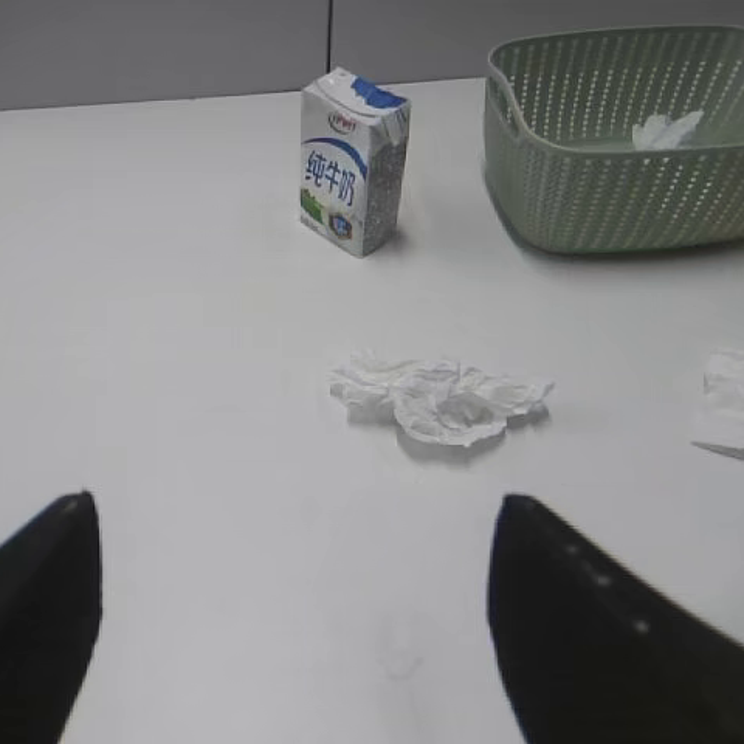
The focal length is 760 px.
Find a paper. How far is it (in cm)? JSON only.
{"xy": [450, 403], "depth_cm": 42.7}
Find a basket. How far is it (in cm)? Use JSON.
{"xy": [574, 186], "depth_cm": 47.1}
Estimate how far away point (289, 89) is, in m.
0.693
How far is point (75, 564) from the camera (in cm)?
10.5
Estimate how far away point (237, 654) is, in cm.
34.9
